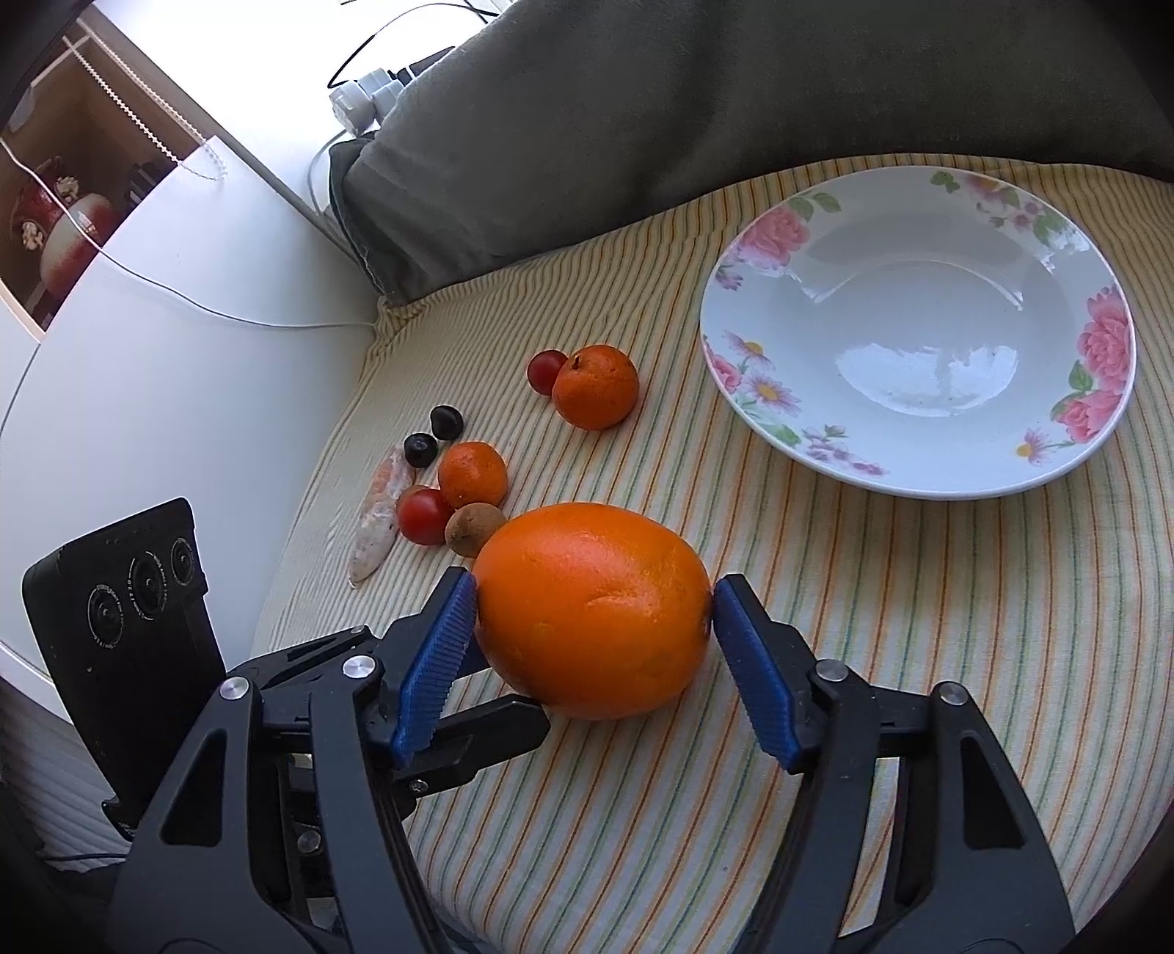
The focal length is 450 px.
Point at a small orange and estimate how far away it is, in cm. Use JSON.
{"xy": [472, 474], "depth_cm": 21.4}
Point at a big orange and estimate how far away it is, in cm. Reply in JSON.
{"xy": [593, 607], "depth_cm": 10.1}
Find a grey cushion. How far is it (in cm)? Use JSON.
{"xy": [661, 133], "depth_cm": 22.8}
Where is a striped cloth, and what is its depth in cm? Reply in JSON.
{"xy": [954, 624], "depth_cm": 8.8}
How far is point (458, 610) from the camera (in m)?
0.10
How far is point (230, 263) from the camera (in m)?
0.34
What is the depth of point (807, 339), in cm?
16.2
